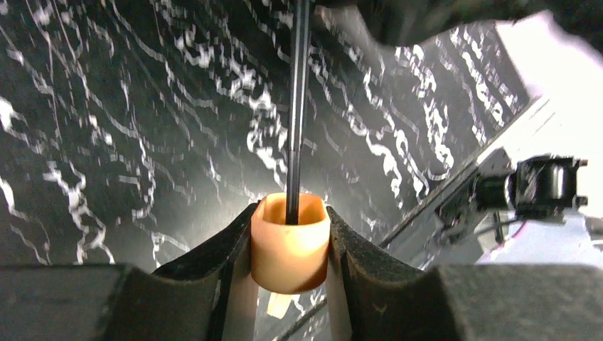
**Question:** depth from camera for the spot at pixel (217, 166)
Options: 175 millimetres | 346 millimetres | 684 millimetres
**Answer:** 346 millimetres

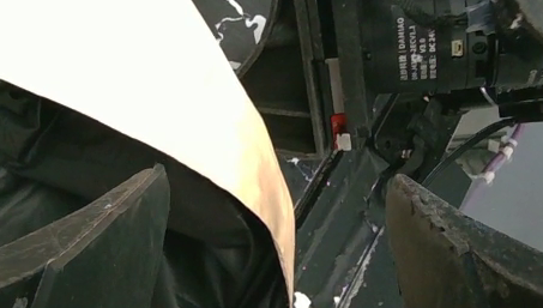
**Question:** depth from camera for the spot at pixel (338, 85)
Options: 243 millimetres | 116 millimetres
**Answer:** 243 millimetres

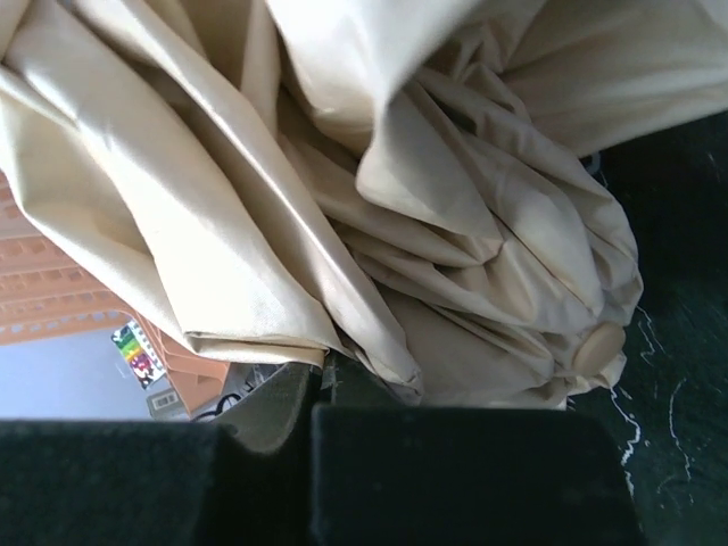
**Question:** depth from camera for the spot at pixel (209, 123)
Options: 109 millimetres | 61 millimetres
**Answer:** 109 millimetres

